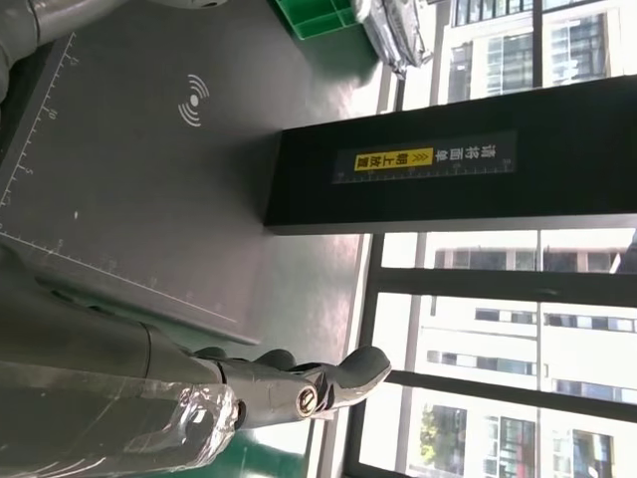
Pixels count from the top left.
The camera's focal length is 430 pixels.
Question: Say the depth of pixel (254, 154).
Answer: About 54.8 centimetres.

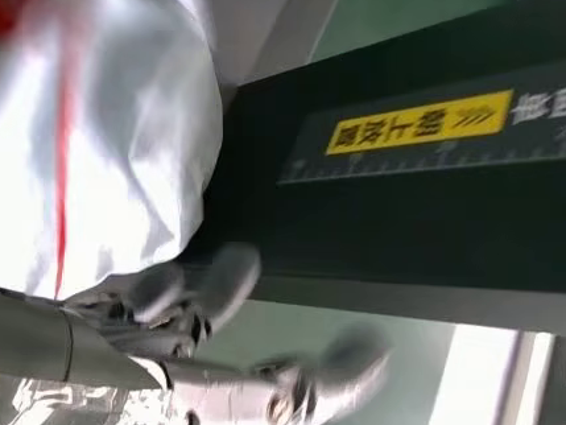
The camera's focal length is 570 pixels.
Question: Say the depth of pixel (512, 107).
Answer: About 22.8 centimetres.

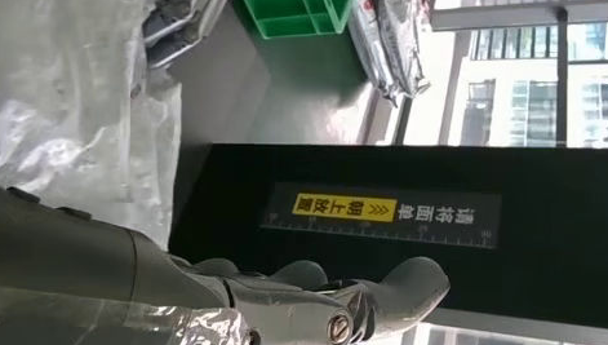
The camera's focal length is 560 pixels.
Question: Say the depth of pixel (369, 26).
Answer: About 96.6 centimetres.

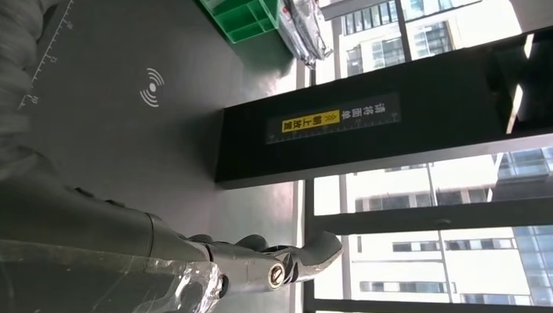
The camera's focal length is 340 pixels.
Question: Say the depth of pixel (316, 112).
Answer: About 52.0 centimetres.

